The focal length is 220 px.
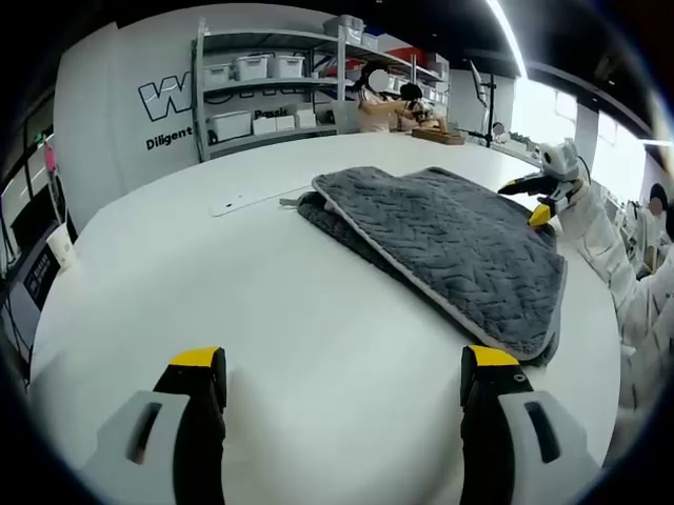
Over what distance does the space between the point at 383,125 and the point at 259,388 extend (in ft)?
5.516

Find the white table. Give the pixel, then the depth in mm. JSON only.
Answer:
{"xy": [241, 305], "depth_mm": 167}

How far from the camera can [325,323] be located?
6.15 inches

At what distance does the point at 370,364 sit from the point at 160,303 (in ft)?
0.649

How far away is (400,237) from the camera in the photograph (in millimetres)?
204

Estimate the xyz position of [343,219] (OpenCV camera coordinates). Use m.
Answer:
(0.003, -0.039, 0.260)

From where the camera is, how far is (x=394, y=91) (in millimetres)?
2561

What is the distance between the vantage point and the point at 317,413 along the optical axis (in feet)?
0.334

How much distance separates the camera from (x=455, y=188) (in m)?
0.380

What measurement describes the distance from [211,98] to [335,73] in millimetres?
1533

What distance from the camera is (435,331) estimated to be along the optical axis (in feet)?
0.482

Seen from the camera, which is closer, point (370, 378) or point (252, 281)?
point (370, 378)

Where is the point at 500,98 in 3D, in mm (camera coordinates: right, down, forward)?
(4139, -4009, 3567)

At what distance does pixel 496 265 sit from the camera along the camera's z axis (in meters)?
0.173

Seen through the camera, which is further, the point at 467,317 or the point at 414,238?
the point at 414,238

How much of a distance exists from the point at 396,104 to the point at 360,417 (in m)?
1.598

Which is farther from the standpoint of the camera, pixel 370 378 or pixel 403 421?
pixel 370 378

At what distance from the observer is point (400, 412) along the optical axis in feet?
0.330
